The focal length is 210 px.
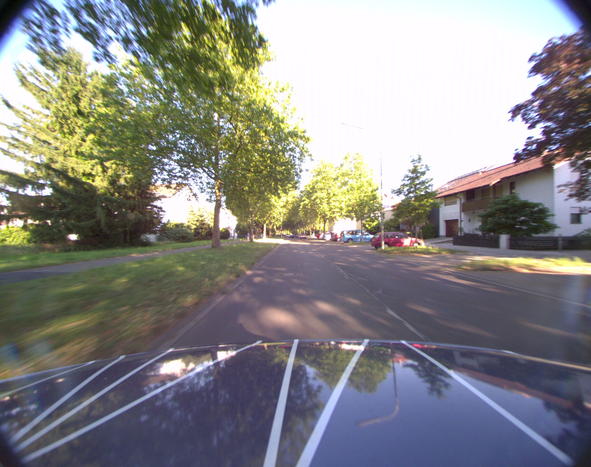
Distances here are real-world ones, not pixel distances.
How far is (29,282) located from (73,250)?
704 inches

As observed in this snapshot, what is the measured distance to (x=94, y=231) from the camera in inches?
860

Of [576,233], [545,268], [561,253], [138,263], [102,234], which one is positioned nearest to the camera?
[545,268]

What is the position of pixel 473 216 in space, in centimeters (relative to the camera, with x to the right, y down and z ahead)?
(1918, -212, 2248)

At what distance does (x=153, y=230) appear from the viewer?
1018 inches

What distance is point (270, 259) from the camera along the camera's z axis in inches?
541

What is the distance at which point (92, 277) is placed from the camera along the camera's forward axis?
6.87 meters

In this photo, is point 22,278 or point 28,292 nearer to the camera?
point 28,292

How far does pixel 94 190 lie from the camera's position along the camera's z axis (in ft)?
66.5

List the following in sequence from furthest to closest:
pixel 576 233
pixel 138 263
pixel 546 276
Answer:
pixel 576 233, pixel 138 263, pixel 546 276

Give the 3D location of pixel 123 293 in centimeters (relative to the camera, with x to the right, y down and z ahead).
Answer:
(-436, 145, 521)

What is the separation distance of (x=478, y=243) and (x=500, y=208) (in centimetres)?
533

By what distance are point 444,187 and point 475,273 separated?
30572 millimetres

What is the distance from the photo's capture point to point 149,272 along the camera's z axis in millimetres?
7669

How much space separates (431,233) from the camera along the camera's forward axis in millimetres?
26417

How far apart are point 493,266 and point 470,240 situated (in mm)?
12002

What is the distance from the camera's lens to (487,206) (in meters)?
19.5

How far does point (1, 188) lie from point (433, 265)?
33.6 m

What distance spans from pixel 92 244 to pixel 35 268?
53.3ft

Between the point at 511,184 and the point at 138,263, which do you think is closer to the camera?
the point at 138,263

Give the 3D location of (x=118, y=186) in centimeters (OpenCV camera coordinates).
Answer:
(-1898, -522, 2211)

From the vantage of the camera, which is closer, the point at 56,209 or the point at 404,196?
the point at 404,196

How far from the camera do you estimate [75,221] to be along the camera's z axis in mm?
19403
